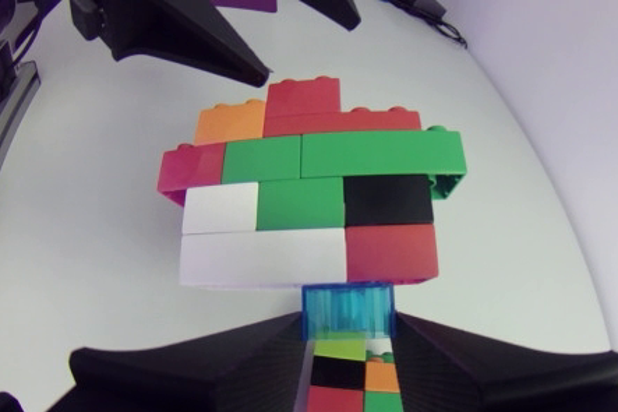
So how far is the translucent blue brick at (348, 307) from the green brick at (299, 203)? 4.0 cm.
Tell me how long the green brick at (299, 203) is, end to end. 3.0 cm.
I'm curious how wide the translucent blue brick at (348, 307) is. 1.8 cm.
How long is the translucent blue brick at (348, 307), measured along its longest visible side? 3.0 cm.
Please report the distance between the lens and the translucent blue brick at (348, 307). 10.4 cm.
